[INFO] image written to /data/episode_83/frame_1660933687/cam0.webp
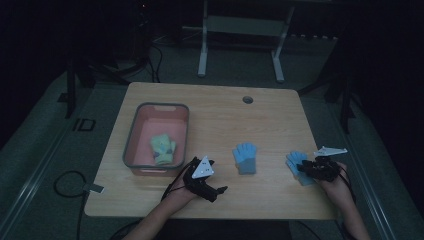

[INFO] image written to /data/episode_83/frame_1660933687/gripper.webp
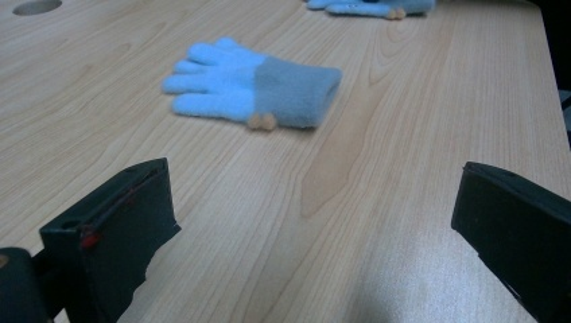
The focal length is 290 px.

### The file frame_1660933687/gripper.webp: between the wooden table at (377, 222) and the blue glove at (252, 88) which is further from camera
the blue glove

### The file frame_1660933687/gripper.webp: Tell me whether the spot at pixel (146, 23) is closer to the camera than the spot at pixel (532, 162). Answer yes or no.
no

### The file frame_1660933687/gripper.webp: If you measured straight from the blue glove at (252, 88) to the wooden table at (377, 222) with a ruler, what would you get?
~12.0 centimetres

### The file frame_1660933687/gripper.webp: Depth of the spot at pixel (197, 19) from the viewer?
~30.6 centimetres

